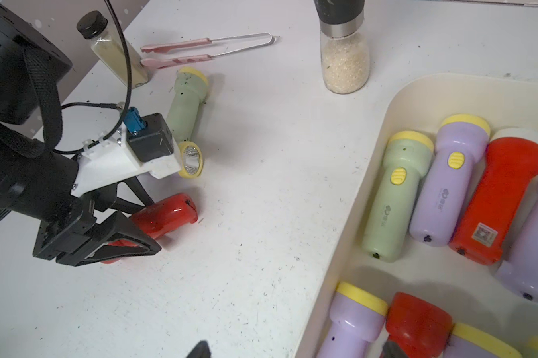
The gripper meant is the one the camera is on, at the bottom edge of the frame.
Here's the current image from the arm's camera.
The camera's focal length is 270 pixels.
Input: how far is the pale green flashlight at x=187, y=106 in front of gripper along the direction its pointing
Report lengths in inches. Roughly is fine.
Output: 13
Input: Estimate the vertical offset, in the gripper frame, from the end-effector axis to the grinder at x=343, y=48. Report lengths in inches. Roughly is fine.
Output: 4 up
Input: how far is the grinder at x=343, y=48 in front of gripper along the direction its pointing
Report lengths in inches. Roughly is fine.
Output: 12
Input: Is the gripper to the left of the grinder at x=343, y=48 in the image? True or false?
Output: true
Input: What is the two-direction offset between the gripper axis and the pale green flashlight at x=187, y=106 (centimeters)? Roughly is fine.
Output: 16 left / 3 up
